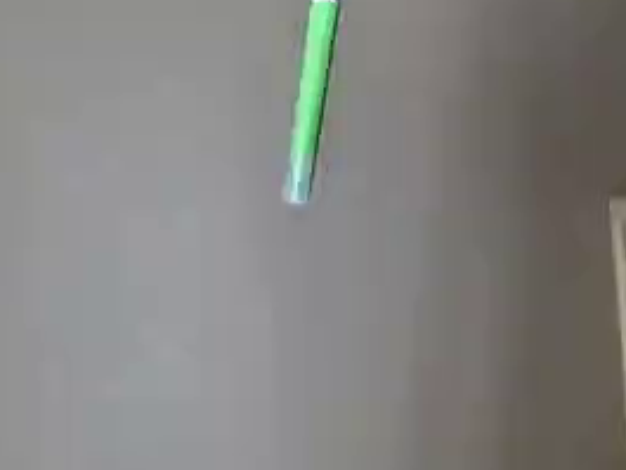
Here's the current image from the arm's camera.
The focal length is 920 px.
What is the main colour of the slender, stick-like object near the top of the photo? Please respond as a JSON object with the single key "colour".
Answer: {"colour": "green"}
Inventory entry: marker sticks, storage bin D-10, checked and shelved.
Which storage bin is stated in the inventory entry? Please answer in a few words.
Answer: Bin D-10
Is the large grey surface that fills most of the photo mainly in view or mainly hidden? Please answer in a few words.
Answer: Mainly in view
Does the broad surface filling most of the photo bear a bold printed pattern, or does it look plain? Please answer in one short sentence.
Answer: The surface looks plain, with no bold printed pattern.
How far from the spot at x=475, y=419 is the thin green stick at x=310, y=100? Reply in plain English.
Answer: Somewhere around 23.6 cm.
